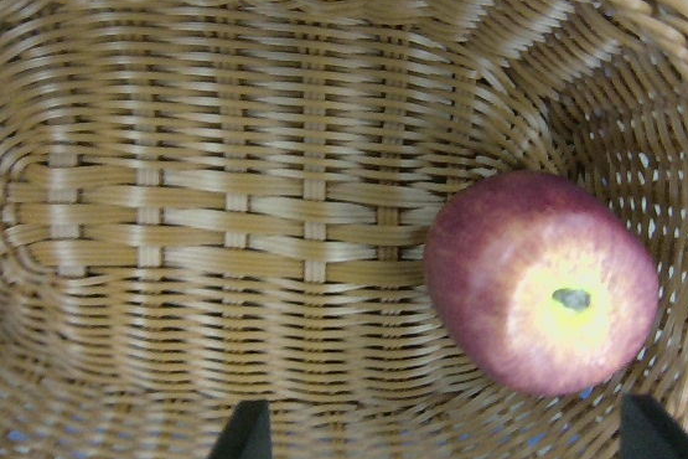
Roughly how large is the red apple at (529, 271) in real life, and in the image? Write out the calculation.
Real size: about 8.0 cm
Edges: (457, 194), (619, 368)
Apparent size = sqrt((619 - 457)^2 + (368 - 194)^2) = 238 px
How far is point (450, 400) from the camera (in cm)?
25.9
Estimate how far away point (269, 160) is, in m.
0.231
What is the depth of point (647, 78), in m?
0.192
